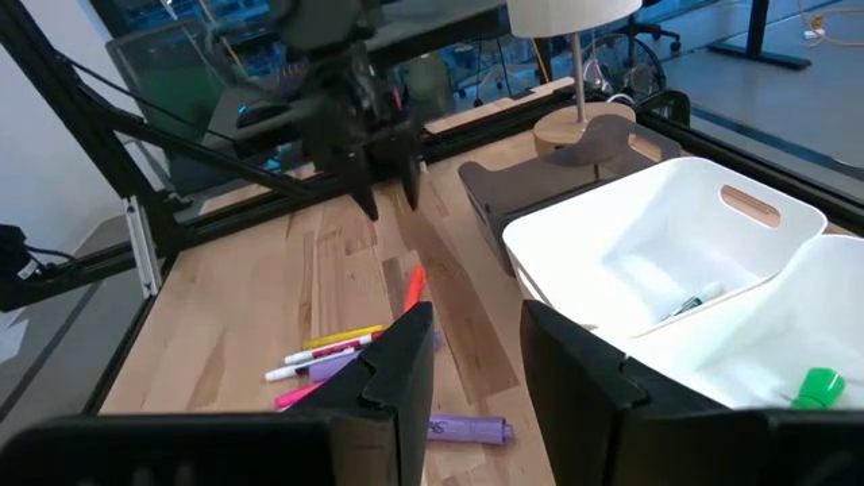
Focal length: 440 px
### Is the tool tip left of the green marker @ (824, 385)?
Yes.

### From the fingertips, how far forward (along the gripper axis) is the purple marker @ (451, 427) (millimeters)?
152 mm.

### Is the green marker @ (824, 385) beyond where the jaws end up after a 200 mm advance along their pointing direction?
No.

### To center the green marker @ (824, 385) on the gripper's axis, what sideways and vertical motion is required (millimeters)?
220 mm to the right / 116 mm down.

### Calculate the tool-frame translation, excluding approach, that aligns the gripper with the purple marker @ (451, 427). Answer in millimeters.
3 mm to the left / 178 mm down.

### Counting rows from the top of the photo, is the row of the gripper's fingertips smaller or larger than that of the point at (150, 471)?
Smaller.

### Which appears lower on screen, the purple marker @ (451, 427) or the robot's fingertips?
The purple marker @ (451, 427).

